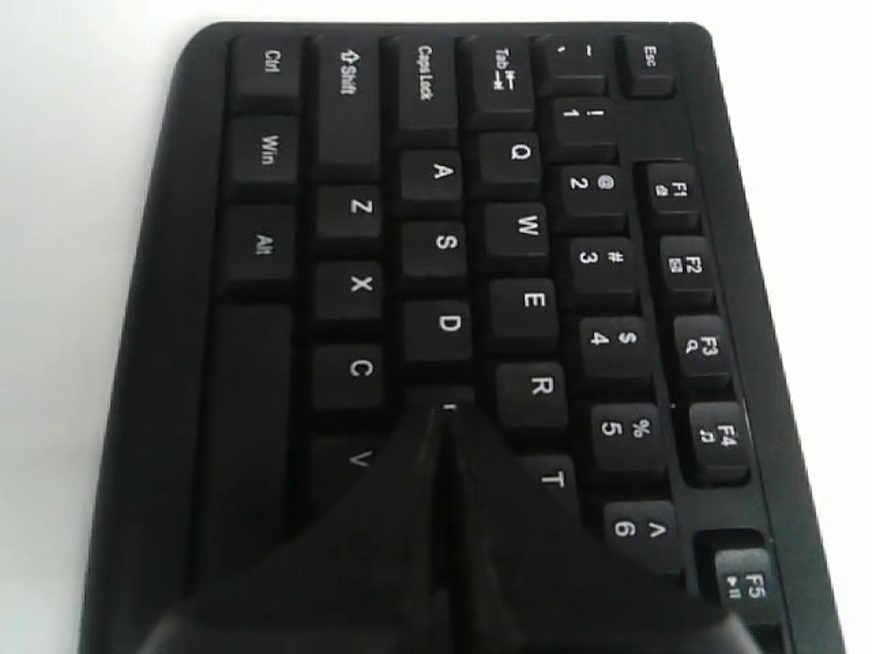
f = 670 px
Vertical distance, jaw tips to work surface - 3.2 centimetres
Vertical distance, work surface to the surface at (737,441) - 2.2 centimetres
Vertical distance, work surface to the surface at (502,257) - 2.1 centimetres
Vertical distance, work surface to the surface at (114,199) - 0.0 centimetres
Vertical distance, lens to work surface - 15.6 centimetres
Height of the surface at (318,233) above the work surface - 1.9 centimetres
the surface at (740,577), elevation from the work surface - 2.3 centimetres
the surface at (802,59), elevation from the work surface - 0.0 centimetres
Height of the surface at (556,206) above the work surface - 2.0 centimetres
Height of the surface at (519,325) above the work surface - 2.1 centimetres
